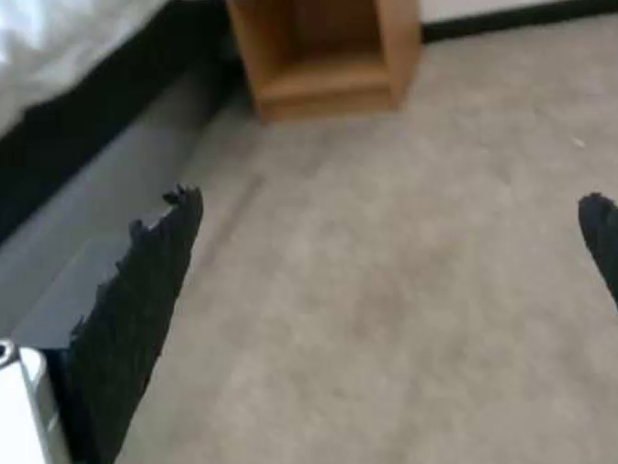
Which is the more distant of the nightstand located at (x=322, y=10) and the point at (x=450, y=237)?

nightstand located at (x=322, y=10)

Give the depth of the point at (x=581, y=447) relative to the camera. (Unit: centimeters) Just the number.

45.3

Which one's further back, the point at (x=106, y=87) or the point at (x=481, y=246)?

point at (x=106, y=87)

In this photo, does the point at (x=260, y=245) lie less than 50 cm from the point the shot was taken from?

No

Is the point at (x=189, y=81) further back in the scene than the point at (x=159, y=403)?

Yes

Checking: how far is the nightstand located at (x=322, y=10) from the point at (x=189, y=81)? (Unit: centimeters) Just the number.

42.4

